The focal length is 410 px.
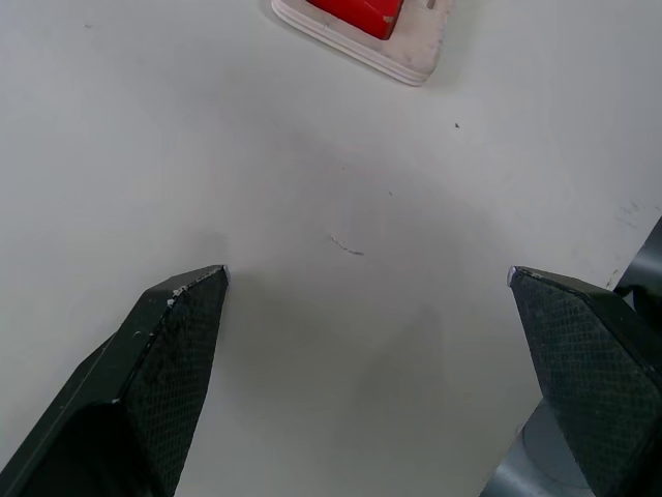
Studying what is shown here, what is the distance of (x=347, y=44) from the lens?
0.419 feet

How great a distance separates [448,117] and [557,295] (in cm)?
8.0

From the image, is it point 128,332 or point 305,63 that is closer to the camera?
point 128,332

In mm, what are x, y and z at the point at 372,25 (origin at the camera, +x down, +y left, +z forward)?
(-74, -14, 134)

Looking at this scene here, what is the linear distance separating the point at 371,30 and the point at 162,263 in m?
0.100

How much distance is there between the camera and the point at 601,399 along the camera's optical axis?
0.066 meters

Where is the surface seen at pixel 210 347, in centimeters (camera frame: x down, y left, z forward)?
(2.0, 2.5, 8.5)

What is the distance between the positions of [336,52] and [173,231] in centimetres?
7.7

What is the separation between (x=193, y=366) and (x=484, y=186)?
105mm

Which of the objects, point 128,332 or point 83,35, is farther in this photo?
point 83,35

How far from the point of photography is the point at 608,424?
0.065m

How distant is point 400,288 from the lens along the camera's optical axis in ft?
0.382

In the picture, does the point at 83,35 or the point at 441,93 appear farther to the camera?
the point at 441,93

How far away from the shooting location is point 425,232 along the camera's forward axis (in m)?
0.123

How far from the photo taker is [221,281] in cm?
9.8

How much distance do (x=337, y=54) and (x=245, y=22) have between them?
0.030m

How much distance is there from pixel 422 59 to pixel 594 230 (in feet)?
0.272

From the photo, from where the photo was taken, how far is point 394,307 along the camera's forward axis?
0.115 metres

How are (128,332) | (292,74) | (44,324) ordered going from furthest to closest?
(292,74), (44,324), (128,332)

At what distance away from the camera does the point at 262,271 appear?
4.24 inches

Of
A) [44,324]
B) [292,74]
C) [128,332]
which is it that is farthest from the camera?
[292,74]

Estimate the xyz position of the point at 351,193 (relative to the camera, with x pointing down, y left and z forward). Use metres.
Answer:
(-0.017, -0.006, 0.120)

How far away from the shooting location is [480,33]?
0.489 ft
